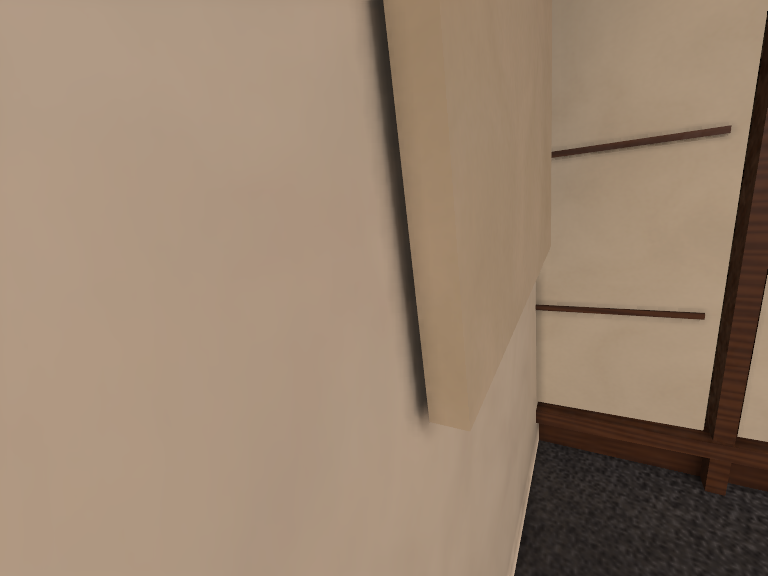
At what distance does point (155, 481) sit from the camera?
202mm

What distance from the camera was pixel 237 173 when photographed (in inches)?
9.58

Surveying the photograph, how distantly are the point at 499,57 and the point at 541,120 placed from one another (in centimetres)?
59.1

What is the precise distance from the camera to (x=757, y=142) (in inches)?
48.26

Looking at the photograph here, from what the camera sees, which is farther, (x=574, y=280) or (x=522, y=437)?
(x=574, y=280)

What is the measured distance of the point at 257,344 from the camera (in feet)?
0.86

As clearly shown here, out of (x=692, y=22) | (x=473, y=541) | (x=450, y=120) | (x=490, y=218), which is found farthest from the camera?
(x=692, y=22)

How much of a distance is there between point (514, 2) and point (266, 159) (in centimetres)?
67.2

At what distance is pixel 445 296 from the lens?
43.6cm

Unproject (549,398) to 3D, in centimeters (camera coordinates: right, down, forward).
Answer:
(87.1, 58.2, 185.0)

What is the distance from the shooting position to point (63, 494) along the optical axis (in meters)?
0.17

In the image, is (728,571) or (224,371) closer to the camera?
(224,371)

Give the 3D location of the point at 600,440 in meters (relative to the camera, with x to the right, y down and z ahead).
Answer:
(1.155, 0.813, 1.874)

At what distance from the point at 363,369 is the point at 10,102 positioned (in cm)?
32.5

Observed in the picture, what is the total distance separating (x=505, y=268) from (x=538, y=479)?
1.62 meters

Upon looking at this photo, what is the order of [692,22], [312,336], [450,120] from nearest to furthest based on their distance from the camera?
[312,336]
[450,120]
[692,22]

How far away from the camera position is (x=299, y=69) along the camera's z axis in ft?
0.96

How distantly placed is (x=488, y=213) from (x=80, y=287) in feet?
1.60

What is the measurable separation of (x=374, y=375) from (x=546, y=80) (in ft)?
3.92

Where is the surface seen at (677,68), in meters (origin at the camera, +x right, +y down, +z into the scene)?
(1.036, -0.775, 1.241)

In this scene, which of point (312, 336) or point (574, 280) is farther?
point (574, 280)

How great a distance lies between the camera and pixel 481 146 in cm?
48.8

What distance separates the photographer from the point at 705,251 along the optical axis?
135.9cm
